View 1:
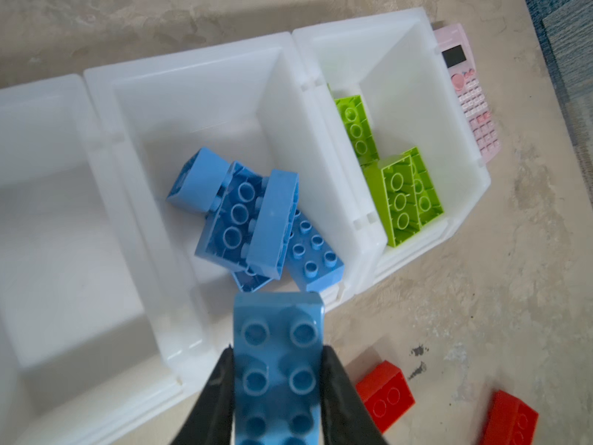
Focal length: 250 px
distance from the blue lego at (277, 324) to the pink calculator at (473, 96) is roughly 14.0 inches
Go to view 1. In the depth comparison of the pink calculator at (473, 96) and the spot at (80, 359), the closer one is the spot at (80, 359).
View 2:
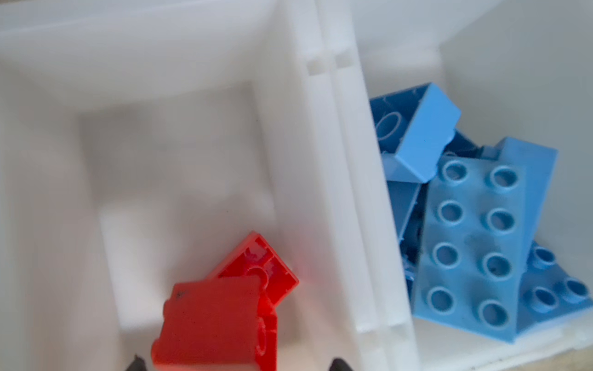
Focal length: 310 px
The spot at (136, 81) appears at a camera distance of 5.3 inches.
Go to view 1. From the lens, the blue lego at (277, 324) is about 3.4 inches away.
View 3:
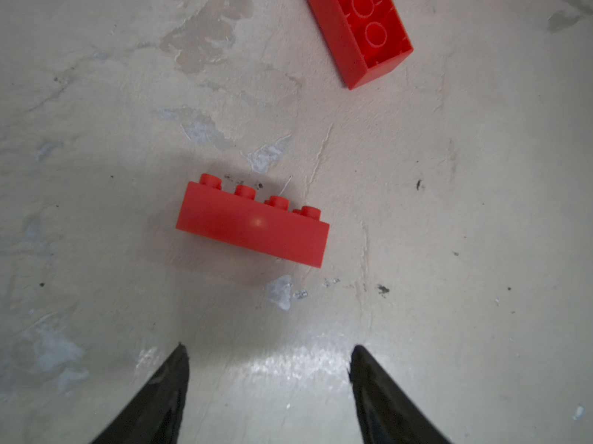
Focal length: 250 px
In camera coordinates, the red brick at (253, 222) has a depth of 4.1 inches.
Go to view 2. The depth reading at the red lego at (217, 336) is 4.5 inches.
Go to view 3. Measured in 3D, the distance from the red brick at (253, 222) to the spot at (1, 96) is 5.3 inches.
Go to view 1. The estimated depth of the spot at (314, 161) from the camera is 6.5 inches.
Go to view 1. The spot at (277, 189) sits 6.3 inches from the camera.
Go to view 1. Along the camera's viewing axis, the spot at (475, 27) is 13.6 inches out.
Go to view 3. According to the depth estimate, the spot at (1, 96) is 4.0 inches from the camera.
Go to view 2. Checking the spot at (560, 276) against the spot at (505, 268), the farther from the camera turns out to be the spot at (560, 276).
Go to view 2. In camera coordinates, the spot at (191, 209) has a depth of 6.5 inches.
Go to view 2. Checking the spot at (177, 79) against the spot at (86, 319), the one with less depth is the spot at (86, 319).
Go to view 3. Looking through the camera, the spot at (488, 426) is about 6.9 inches away.
